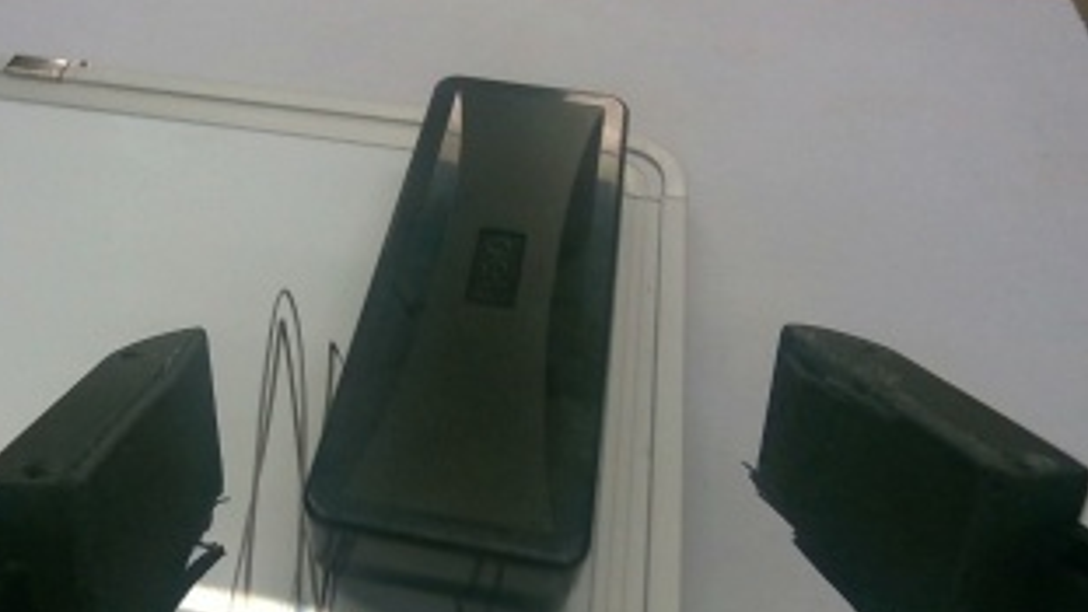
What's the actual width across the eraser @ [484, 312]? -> 5.0 cm
